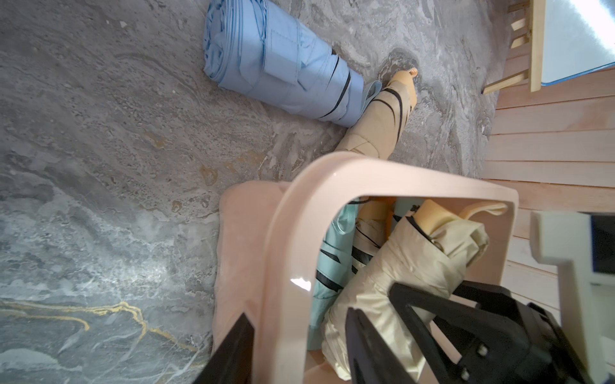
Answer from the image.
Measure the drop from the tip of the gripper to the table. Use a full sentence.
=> To bring its tips level with the table, the hand must descend 120 millimetres.
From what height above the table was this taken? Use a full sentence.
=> The camera is 187 millimetres above the table.
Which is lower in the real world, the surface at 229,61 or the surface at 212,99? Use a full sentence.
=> The one that's lower is the surface at 212,99.
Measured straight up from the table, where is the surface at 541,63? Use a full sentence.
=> Measured up from the table, the surface at 541,63 is at 89 millimetres.
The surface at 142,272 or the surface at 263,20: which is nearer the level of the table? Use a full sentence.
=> Of the surface at 142,272 and the surface at 263,20, the surface at 142,272 is lower.
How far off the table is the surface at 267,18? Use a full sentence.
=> Relative to the table, the height of the surface at 267,18 is 51 millimetres.
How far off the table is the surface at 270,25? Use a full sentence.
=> The surface at 270,25 is 52 millimetres above the table.
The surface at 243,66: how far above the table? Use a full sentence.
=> The surface at 243,66 is 44 millimetres above the table.
